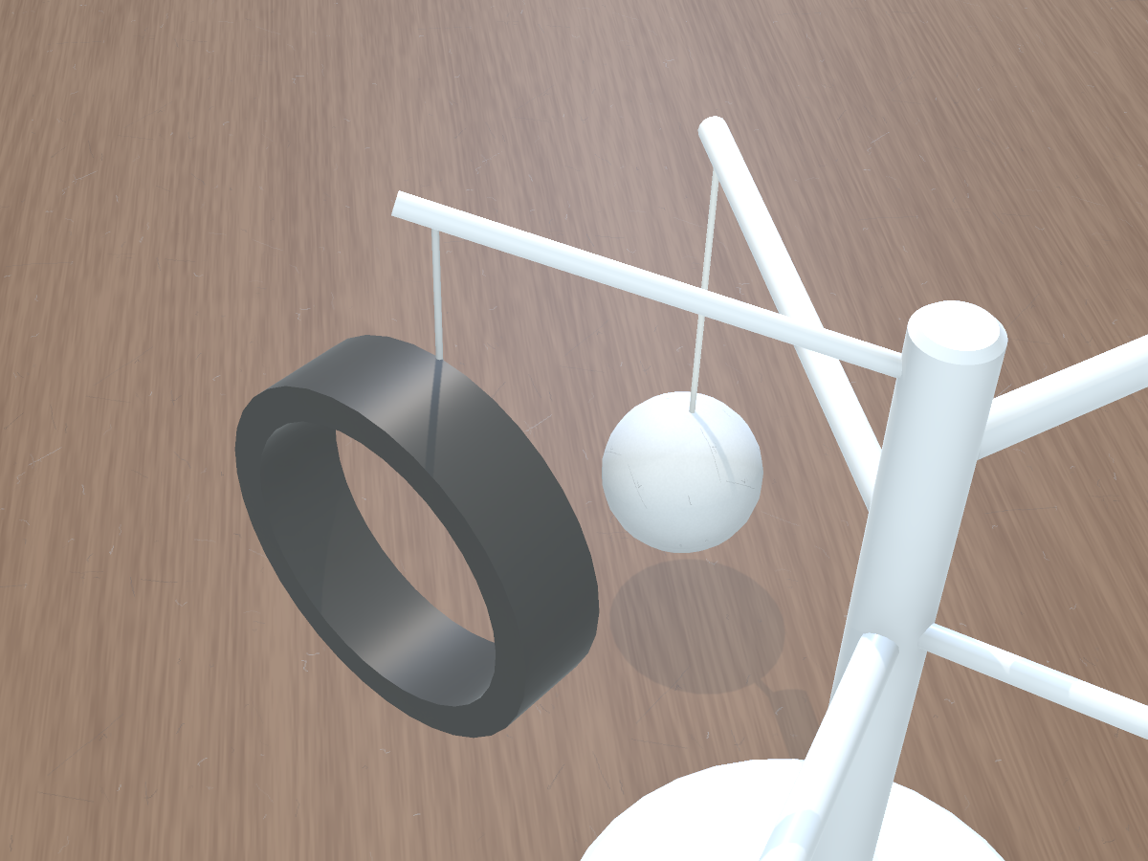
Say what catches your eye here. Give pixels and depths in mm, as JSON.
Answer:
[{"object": "ball", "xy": [682, 473], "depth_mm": 568}]

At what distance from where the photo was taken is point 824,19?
96.8cm

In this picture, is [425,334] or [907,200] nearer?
[425,334]

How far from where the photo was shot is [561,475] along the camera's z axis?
686mm

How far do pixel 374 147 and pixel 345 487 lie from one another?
1.527 ft

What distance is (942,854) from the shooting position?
1.779 feet

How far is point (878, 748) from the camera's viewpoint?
0.422 meters

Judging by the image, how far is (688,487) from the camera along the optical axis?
0.568m

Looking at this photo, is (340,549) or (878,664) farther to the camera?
(340,549)

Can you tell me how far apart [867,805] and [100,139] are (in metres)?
0.578

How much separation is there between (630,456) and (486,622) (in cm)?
9.6

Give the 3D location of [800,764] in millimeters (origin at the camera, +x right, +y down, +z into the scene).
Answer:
(76, 112, 567)

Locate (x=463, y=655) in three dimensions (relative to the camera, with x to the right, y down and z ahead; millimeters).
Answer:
(-27, 55, 411)

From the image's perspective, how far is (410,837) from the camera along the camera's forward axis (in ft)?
1.830

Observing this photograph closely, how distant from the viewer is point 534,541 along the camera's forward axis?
0.353 m

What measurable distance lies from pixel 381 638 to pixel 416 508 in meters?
0.255

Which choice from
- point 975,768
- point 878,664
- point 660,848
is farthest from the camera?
point 975,768

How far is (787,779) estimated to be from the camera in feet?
1.844
